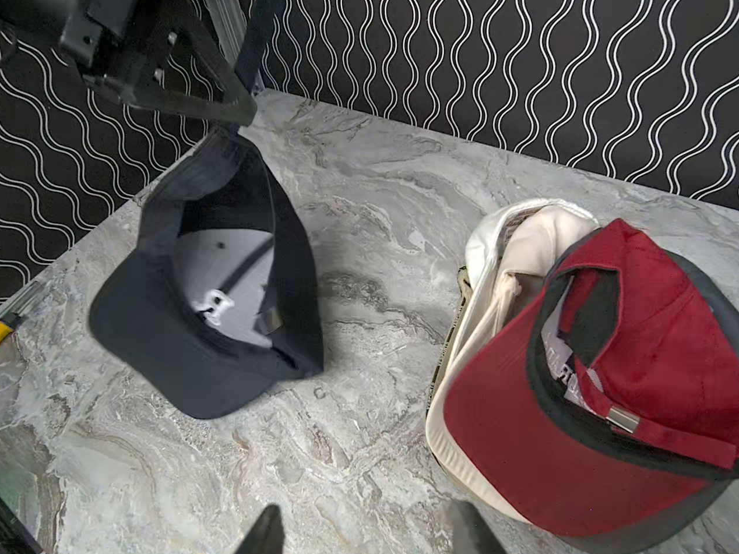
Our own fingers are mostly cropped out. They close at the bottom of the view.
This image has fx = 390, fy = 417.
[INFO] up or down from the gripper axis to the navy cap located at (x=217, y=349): Down.
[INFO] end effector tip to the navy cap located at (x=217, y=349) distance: 30.1 centimetres.
